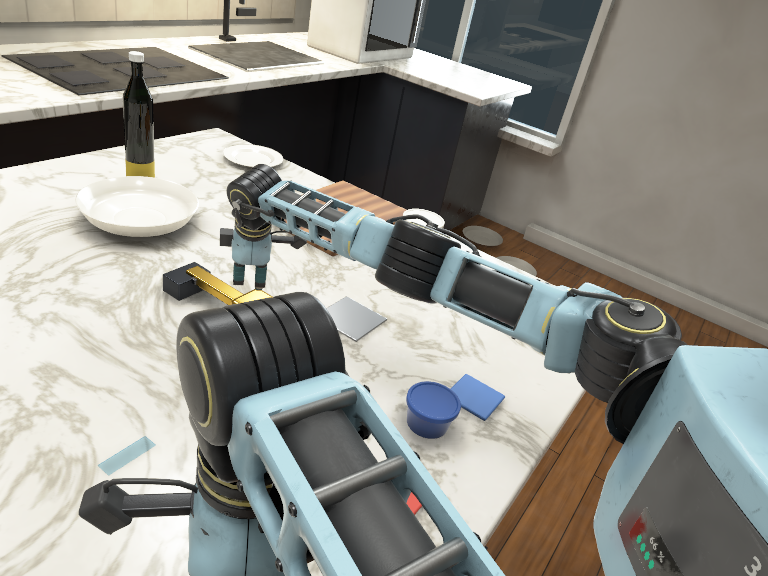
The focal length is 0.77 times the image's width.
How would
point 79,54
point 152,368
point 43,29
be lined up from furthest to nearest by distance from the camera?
point 43,29 → point 79,54 → point 152,368

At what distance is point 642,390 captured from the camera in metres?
0.571

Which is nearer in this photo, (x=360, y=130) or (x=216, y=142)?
(x=216, y=142)

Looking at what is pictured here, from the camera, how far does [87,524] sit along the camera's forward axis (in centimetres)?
74.5

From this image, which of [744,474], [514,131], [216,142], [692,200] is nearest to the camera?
[744,474]

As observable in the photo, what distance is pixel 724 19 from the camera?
2.959 metres

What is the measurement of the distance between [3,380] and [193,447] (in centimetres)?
32.1

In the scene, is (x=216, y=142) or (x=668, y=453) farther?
(x=216, y=142)

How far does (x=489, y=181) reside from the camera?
399.1 centimetres

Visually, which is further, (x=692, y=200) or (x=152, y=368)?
(x=692, y=200)

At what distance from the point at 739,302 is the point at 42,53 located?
363.7 centimetres

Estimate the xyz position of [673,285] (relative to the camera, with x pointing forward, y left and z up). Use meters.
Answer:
(3.519, -1.710, 0.015)

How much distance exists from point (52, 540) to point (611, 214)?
347.4 centimetres

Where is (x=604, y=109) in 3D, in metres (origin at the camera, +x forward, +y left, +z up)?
(3.423, -1.266, 1.025)

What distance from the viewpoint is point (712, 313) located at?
3.411m

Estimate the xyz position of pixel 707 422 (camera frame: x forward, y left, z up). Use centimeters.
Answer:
(46.7, -25.4, -10.5)

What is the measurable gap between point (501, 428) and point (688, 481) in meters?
0.559

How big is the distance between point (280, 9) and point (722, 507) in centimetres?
406.7

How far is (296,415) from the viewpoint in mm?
254

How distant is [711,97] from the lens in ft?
10.188

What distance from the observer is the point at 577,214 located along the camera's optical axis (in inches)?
146.79

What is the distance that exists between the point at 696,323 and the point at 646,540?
3.261 m

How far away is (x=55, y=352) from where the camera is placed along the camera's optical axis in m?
0.985
